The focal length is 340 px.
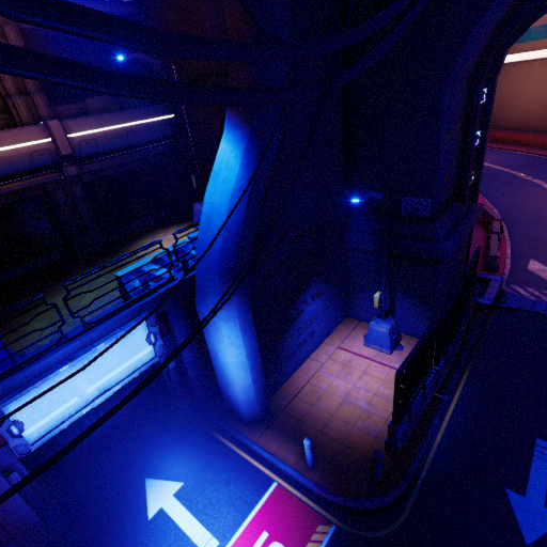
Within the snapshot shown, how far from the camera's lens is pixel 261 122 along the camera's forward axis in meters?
8.19

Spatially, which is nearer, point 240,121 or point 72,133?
point 240,121

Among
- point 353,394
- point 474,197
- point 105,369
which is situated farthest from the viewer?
point 474,197

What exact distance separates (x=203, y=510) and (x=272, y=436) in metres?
2.61

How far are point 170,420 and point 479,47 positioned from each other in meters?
14.4

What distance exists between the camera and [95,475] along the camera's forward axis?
9.52 m

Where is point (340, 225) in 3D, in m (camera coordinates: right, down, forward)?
(2.41, -1.71, 12.60)

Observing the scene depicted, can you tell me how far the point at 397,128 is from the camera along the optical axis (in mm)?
10588

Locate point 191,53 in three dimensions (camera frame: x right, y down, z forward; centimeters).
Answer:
(-69, -183, 290)

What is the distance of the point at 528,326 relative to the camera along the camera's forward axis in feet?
42.8

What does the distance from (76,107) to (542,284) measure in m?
20.0

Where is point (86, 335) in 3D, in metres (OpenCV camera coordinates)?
(-4.30, 1.44, 7.67)

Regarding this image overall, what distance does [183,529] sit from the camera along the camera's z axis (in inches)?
324

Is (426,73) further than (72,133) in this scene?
No

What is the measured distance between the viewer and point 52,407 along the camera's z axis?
723 cm

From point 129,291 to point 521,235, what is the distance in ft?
68.2

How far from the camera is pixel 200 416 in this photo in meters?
11.2

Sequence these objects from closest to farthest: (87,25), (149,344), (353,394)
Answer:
(87,25) < (149,344) < (353,394)

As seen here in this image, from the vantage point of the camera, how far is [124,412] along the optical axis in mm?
9873

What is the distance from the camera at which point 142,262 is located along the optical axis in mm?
9638

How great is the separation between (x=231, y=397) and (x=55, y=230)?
8925 mm

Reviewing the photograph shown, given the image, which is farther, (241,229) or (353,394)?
(353,394)

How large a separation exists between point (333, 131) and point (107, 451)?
38.9 feet
